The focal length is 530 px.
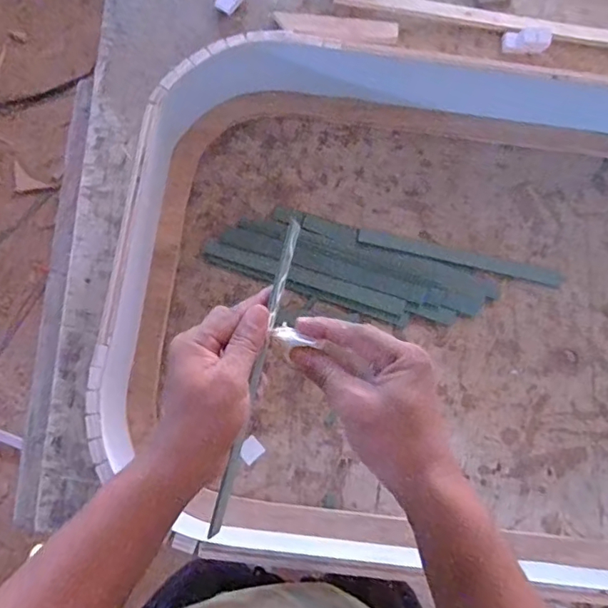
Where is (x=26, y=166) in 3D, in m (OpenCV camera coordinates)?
(-0.784, -0.389, 1.492)

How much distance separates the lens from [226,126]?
26.00 inches

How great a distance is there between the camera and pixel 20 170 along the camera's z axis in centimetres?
148.9

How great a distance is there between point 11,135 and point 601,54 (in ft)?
4.806

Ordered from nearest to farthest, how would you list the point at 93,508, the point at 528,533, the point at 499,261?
1. the point at 93,508
2. the point at 528,533
3. the point at 499,261

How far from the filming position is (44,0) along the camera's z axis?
5.040ft

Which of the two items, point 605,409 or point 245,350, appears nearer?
point 245,350

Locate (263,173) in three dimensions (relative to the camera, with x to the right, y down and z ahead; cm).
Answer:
(-5.0, -16.3, 65.5)

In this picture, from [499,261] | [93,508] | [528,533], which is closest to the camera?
[93,508]

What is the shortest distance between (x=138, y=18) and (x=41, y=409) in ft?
1.673

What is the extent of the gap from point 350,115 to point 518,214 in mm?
244

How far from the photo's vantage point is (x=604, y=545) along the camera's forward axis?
569 millimetres

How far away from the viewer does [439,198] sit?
2.156 ft

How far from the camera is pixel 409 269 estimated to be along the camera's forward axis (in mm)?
631

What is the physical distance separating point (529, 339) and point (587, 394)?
91 mm

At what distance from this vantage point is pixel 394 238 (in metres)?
0.639

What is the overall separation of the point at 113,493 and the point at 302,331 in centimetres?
17.1

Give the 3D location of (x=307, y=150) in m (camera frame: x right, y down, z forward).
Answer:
(0.004, -0.193, 0.662)

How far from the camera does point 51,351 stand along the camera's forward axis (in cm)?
60.9

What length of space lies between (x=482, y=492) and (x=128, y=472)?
39.5cm

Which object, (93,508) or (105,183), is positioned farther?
(105,183)

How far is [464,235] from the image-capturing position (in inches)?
25.44
